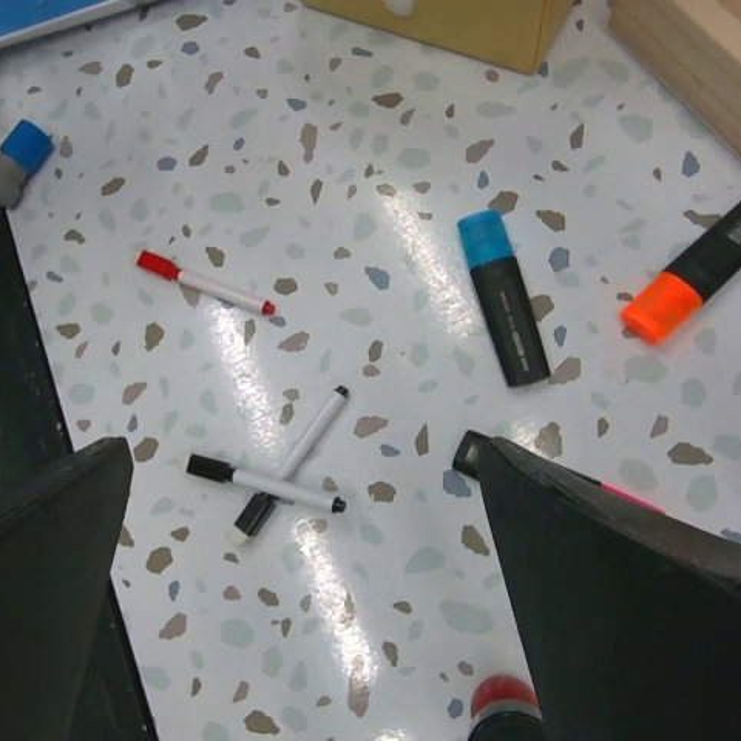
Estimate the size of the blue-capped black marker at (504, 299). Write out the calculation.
Actual span ≈ 10.5 cm
Edge pixels: (477, 213), (530, 383)
Span in pixels = √((530 - 477)² + (383 - 213)²) = 178 px
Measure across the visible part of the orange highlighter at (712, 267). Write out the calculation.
Actual span ≈ 2.6 cm
Edge pixels: (692, 245), (726, 281)
Span in pixels = √((726 - 692)² + (281 - 245)²) = 50 px
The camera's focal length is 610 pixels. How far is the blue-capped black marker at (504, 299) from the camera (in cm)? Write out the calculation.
Distance from the camera = focal length × actual span / span in pixels = 610 × 10.5 / 178 = 36.0 cm
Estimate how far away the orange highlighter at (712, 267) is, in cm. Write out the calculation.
Distance from the camera = focal length × actual span / span in pixels = 610 × 2.6 / 50 = 31.7 cm
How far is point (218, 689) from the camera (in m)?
0.350
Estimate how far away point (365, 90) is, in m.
0.418
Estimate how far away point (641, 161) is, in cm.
35.7
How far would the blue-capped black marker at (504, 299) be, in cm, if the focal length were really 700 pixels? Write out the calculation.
Distance from the camera = focal length × actual span / span in pixels = 700 × 10.5 / 178 = 41.3 cm
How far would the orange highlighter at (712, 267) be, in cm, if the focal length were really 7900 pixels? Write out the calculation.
Distance from the camera = focal length × actual span / span in pixels = 7900 × 2.6 / 50 = 410.8 cm
